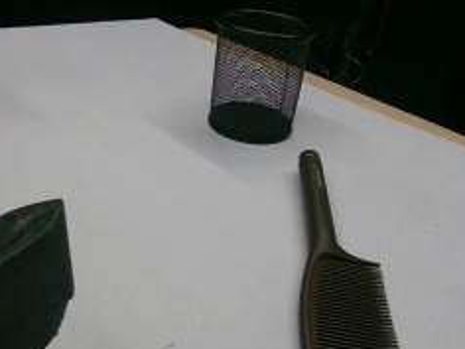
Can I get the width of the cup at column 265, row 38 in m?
0.076 metres

